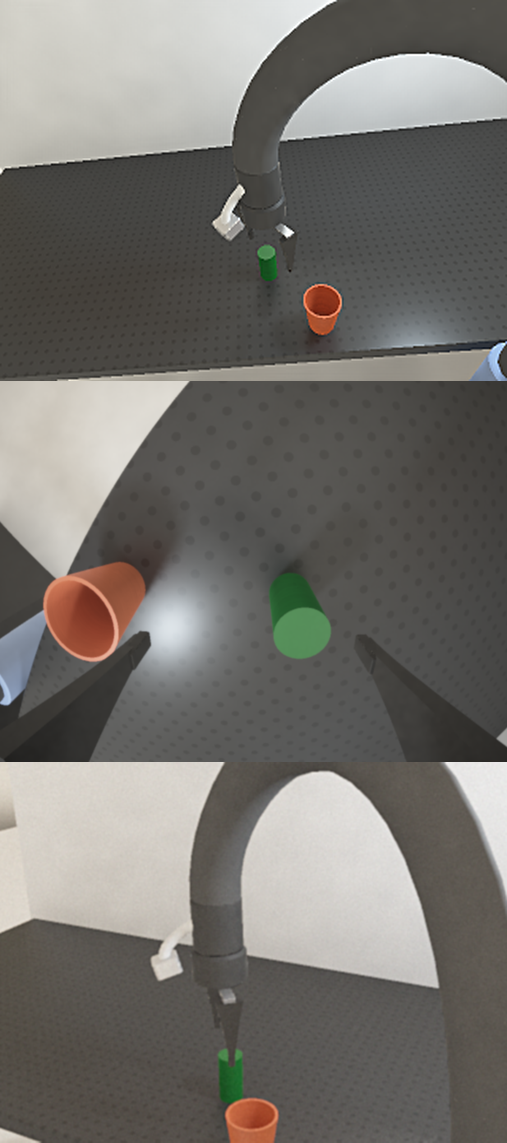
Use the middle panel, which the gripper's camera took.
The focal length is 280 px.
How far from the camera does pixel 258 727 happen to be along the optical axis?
28.6 centimetres

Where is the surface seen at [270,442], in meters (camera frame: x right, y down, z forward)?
(0.014, -0.102, 0.206)

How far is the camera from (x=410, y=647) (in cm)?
25.6

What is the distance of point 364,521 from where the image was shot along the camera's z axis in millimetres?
223

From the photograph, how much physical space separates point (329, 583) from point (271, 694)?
0.129m

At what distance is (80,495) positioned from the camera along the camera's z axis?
0.899 metres

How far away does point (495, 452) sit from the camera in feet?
0.651

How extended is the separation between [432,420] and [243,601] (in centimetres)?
24.2

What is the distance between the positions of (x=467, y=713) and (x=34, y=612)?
1.288m

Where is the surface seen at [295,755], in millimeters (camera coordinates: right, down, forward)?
(55, 232, 301)

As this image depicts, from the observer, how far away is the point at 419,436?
20.0cm

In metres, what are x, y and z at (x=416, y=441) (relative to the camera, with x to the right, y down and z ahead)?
(0.145, -0.113, 0.202)

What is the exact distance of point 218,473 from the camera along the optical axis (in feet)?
0.701

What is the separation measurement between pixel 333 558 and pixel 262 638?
0.095m

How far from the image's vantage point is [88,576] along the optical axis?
16.7cm

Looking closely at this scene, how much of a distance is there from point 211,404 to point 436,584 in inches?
10.31

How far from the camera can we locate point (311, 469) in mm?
212

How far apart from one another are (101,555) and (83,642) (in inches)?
3.33
